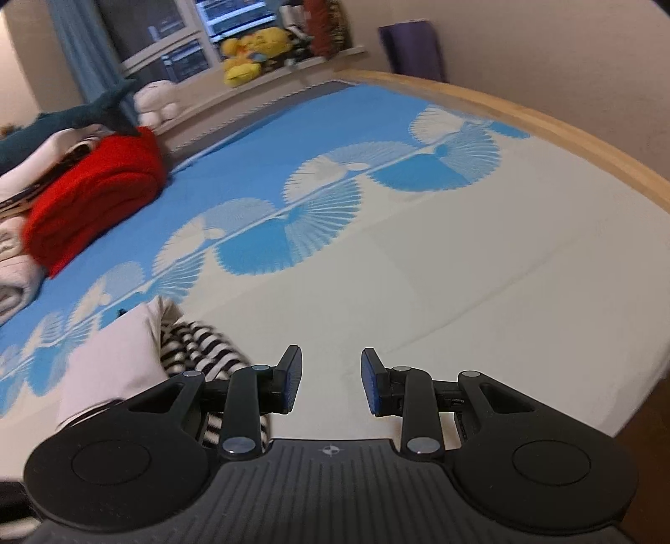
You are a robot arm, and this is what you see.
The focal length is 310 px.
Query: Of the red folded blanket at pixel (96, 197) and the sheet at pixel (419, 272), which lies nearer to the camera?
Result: The sheet.
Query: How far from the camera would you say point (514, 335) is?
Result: 27.1 cm.
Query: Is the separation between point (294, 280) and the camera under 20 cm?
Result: Nope.
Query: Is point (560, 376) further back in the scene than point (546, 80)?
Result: Nope.
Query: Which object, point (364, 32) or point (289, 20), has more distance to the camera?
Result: Point (289, 20).
